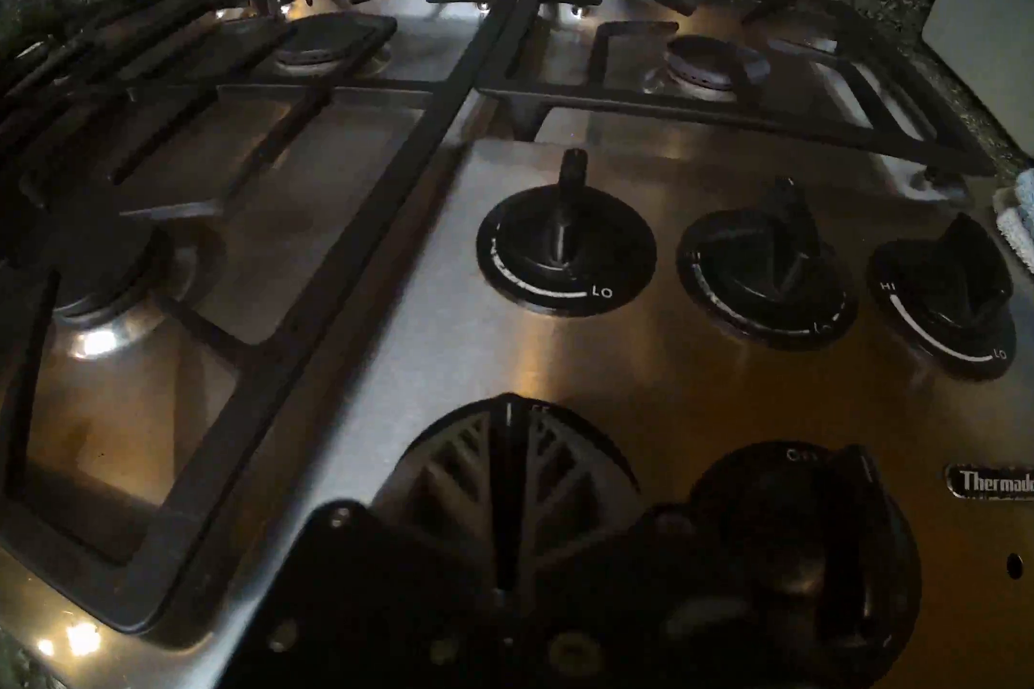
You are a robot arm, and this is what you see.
Am I right that the stove knob at (758,267) is wider than 6.8 centimeters?
[1] No
[2] Yes
[1] No
